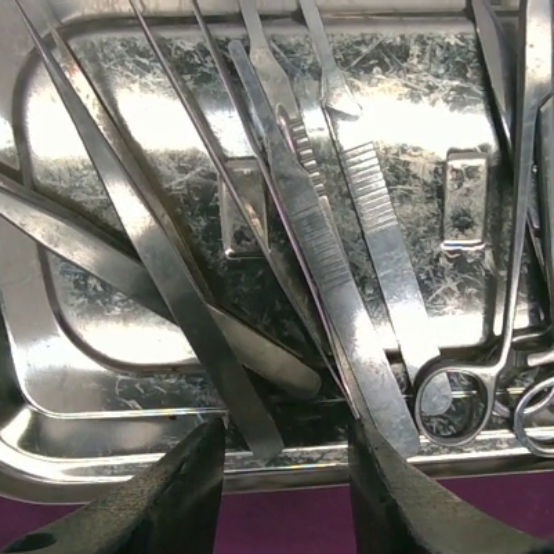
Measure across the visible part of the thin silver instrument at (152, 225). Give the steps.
Actual size ≈ 1.2 cm
Opposite edges: (130, 237), (169, 217)
Size in pixels = √((169 − 130)² + (237 − 217)²) = 44 px
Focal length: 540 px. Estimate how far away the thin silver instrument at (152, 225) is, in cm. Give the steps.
Depth = focal length × actual size / size in pixels = 540 × 1.2 / 44 = 14.7 cm
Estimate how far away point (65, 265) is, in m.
0.150
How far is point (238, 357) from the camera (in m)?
0.160
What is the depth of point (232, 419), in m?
0.167
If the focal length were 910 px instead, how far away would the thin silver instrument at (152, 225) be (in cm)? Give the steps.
Depth = focal length × actual size / size in pixels = 910 × 1.2 / 44 = 24.8 cm
